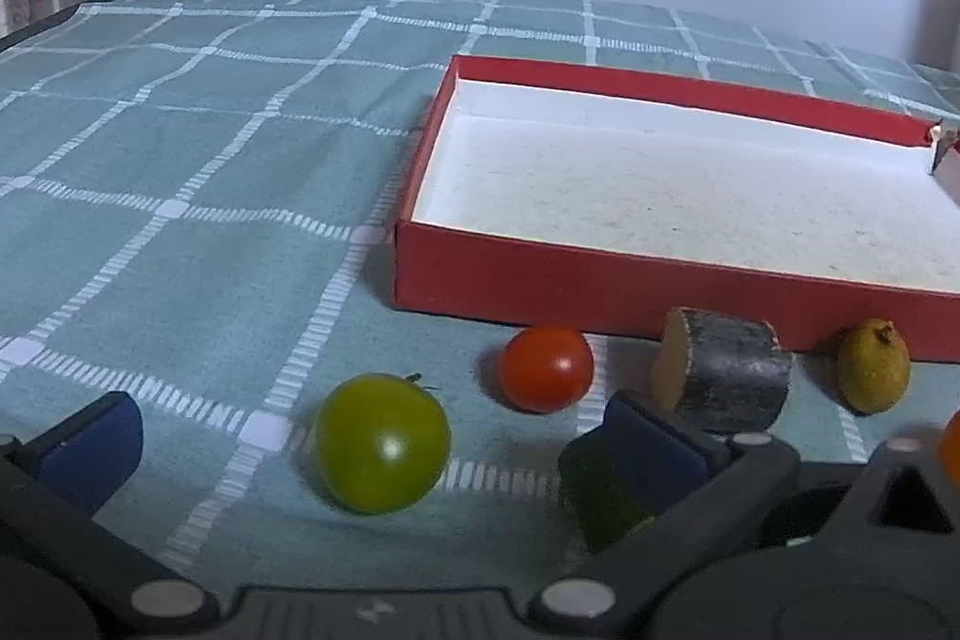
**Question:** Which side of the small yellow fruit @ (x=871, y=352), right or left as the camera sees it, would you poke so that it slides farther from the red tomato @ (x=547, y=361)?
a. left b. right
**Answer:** a.

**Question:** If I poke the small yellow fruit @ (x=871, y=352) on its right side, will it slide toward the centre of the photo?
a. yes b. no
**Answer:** a.

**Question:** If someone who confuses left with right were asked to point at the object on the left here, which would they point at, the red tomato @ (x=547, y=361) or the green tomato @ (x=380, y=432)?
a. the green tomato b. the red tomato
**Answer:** b.

